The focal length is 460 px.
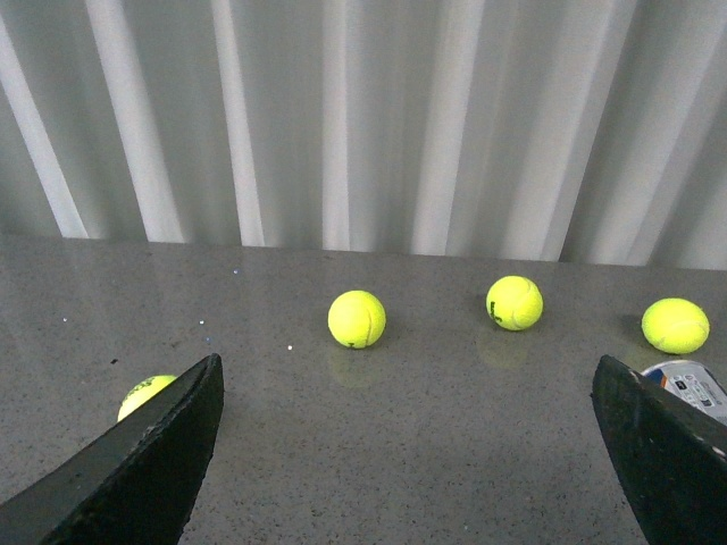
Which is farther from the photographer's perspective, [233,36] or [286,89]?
[286,89]

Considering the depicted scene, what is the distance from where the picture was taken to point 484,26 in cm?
57.3

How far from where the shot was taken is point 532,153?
0.668m

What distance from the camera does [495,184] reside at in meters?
0.701

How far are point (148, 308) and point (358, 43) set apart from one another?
44.1 centimetres

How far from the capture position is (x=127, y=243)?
0.740m

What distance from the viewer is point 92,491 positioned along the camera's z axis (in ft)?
0.202

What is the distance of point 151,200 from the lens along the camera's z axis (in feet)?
2.373

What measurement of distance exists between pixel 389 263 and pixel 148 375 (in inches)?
15.13

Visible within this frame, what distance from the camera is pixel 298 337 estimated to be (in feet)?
1.809

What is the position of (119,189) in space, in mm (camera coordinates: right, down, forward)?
(-405, -150, 750)

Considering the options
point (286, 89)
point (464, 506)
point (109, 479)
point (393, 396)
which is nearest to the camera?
point (109, 479)

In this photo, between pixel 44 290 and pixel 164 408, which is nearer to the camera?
pixel 164 408

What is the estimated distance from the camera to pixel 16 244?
72.2 cm

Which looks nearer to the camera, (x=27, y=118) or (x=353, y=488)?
(x=353, y=488)

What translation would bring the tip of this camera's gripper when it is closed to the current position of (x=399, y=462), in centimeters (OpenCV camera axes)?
(2.4, 14.3, 30.3)

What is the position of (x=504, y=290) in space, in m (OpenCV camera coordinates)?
(0.176, 0.013, 0.562)

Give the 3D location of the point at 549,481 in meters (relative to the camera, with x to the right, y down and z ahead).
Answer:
(0.163, 0.178, 0.394)

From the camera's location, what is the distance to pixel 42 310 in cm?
57.8

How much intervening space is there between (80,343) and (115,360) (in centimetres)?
6.0

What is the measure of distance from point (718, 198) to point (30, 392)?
945mm

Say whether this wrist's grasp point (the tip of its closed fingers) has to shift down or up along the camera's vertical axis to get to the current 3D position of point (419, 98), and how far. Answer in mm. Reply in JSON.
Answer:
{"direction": "up", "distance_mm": 276}

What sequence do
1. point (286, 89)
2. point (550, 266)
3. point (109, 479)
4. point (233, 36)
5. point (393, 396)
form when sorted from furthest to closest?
point (550, 266) → point (286, 89) → point (233, 36) → point (393, 396) → point (109, 479)

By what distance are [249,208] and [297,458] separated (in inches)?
17.22

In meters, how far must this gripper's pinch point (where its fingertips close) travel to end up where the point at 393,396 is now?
0.387

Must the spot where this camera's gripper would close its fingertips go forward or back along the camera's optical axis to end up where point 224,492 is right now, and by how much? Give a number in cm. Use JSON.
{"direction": "forward", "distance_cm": 27.2}

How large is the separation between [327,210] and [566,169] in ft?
1.182
